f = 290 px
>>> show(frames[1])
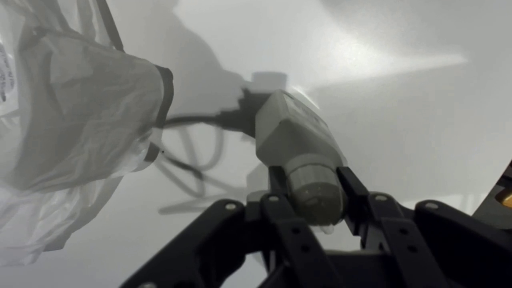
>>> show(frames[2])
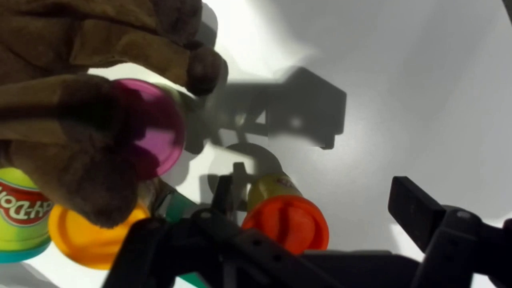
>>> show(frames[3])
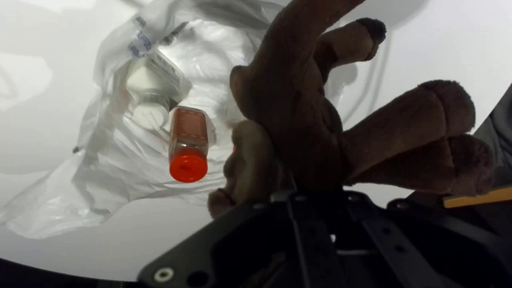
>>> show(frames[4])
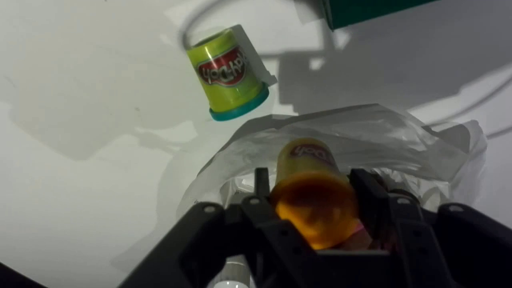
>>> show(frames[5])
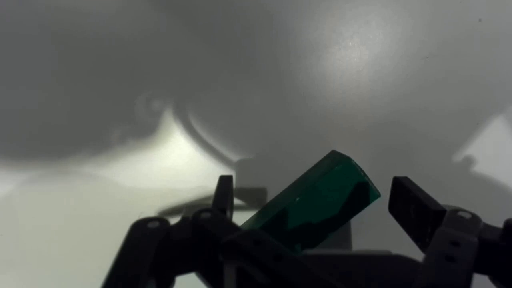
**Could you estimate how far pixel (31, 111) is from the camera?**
21.3 centimetres

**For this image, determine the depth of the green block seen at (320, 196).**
18.7 centimetres

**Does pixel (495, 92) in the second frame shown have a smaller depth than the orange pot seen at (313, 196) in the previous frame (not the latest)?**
no

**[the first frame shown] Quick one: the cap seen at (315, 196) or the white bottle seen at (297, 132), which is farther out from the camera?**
the white bottle

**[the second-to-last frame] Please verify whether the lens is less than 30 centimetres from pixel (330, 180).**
yes

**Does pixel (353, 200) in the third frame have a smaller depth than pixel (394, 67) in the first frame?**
yes

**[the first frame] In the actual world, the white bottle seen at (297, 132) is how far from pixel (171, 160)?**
14.6 centimetres

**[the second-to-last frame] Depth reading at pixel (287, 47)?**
23.4 centimetres

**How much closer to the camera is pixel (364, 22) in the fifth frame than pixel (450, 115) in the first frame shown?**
4.9 centimetres

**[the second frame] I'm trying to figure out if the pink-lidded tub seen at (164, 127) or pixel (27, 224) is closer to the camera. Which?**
the pink-lidded tub seen at (164, 127)

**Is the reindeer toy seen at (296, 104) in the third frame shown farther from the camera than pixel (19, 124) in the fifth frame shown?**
no

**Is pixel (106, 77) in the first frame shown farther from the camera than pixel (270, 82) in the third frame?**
yes

